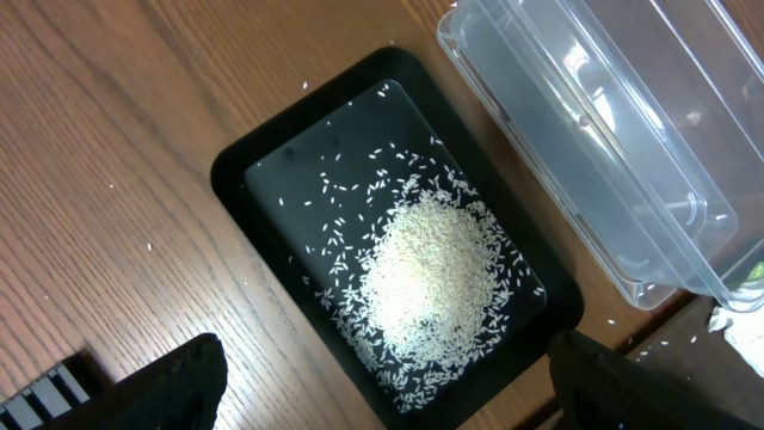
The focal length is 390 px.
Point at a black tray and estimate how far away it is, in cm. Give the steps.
Location: (346, 121)
Opposite edges: (299, 101), (502, 388)
Apparent size = sqrt((502 - 299)^2 + (388 - 101)^2) = 352 px
Actual size ≈ 28.7 cm
Depth = focal length * actual size / apparent size = 390 * 28.7 / 352 = 31.8 cm
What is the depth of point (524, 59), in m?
0.276
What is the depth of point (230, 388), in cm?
30.8
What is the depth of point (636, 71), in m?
0.372
